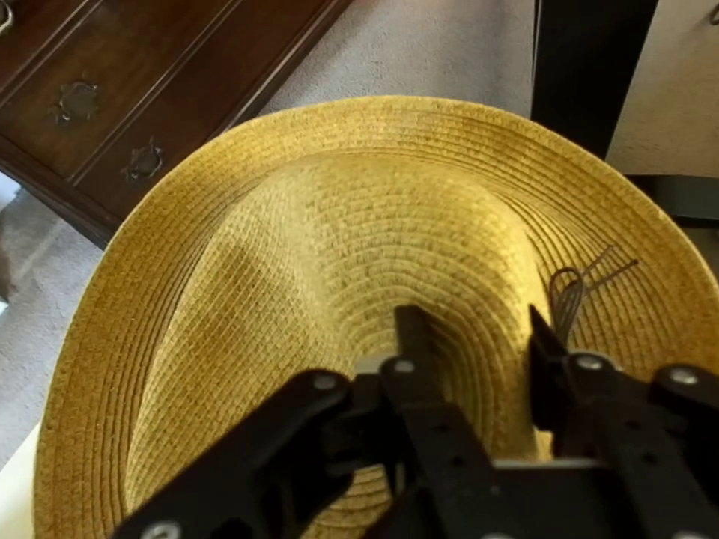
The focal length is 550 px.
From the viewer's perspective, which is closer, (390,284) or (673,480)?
(673,480)

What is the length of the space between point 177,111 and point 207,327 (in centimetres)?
84.5

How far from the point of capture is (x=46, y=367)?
1.095 meters

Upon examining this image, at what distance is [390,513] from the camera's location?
0.088 meters

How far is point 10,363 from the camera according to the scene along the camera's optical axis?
1118 mm

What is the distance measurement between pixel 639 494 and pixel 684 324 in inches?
6.45

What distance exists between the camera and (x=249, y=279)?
0.705ft

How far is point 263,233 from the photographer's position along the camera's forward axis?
0.687 ft

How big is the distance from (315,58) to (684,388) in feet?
3.954

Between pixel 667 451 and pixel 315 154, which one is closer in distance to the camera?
pixel 667 451

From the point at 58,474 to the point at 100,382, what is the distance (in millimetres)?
45

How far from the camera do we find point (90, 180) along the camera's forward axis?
0.906 meters

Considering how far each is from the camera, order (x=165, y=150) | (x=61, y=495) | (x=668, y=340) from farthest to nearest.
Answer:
(x=165, y=150)
(x=61, y=495)
(x=668, y=340)

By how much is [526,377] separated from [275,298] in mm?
100

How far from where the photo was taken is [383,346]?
0.568 feet

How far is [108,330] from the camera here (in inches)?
11.14

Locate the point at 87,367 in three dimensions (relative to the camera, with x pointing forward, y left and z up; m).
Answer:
(0.276, 0.136, -0.049)

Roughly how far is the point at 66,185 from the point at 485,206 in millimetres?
873

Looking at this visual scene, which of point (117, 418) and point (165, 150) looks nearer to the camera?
point (117, 418)

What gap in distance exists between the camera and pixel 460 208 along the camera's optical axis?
6.59 inches

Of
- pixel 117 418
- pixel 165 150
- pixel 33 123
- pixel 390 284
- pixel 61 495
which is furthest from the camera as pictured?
pixel 165 150

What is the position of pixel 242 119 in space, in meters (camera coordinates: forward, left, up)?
(1.095, 0.232, 0.298)

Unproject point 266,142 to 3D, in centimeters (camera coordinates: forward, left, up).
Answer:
(29.0, 4.9, 6.7)
